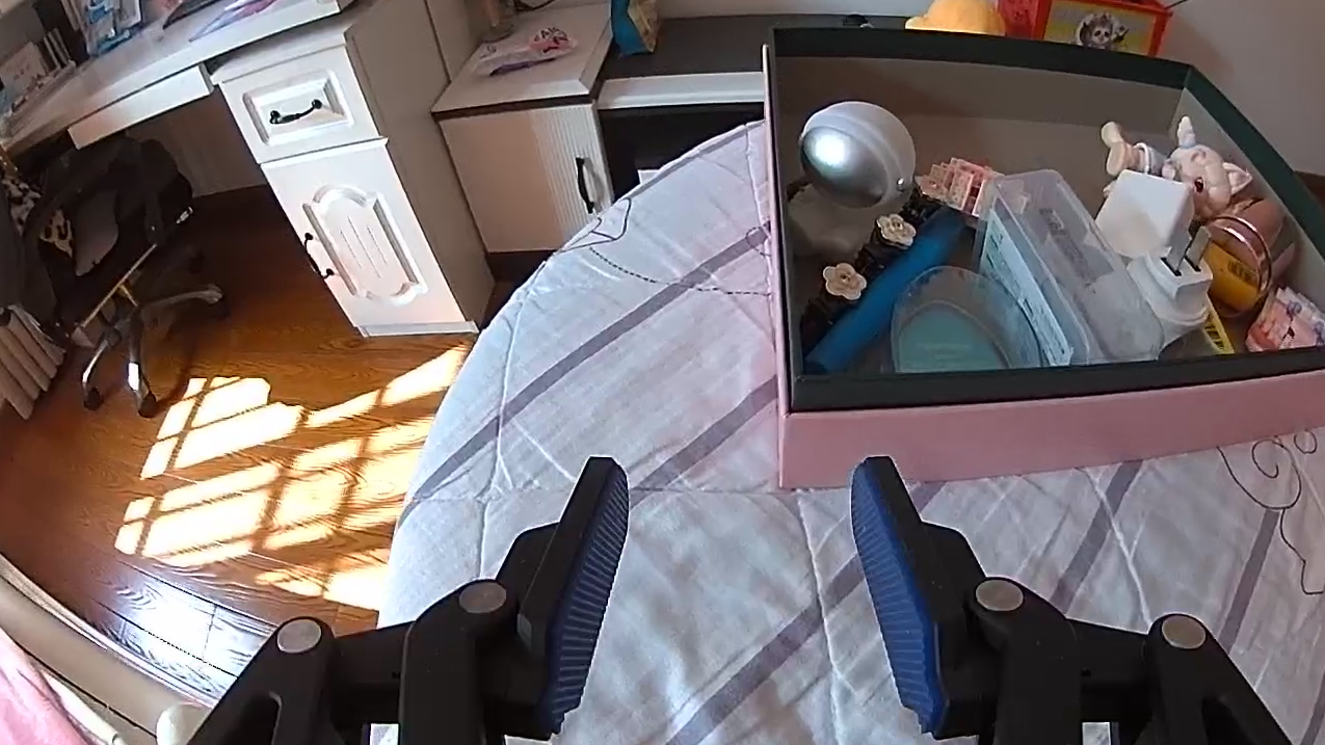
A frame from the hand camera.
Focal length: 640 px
Prompt: Suppose someone pokes the white block at (1146,217) so it slides left in the picture; does it go away from the centre or toward the centre of the frame?
Response: toward the centre

Prompt: Of the silver ball or the white block at (1146,217), which would a left-moving sweep hit last?
Response: the silver ball

Prompt: Which side of the image, left or right, is nearer to the pink storage box at (1059,425)?
Response: right

